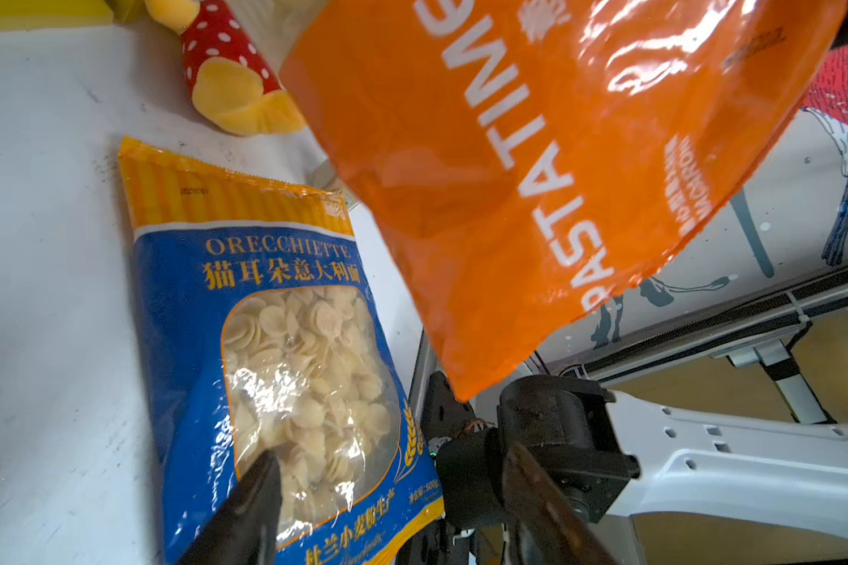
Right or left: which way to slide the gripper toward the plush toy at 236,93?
left

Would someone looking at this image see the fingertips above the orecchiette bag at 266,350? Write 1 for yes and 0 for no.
0

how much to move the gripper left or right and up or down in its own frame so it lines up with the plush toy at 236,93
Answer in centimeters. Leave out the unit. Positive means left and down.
11.0, -5.5

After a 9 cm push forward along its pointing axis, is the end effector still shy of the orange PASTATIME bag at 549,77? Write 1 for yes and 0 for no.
0

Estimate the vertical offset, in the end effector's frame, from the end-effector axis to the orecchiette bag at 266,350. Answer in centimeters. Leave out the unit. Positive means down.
6.3

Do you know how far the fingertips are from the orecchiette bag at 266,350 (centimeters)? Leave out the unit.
14.6

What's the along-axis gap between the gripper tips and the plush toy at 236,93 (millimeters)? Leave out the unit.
239

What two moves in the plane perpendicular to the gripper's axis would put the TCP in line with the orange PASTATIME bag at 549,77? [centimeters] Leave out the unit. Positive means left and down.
-4.0, -8.0

